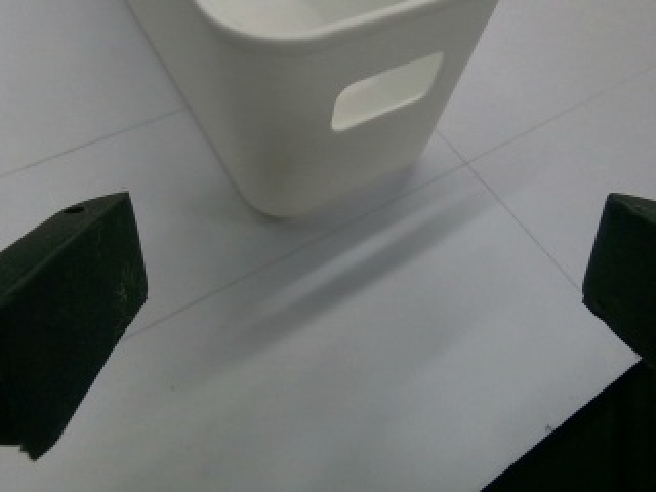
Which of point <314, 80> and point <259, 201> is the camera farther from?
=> Point <259, 201>.
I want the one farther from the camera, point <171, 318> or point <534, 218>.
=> Point <534, 218>.
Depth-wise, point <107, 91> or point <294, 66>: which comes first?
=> Point <294, 66>.
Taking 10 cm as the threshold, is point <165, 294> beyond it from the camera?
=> Yes.
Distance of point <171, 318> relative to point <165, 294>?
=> Approx. 1.1 cm.
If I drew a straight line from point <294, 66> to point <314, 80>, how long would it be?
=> Approx. 0.9 cm.
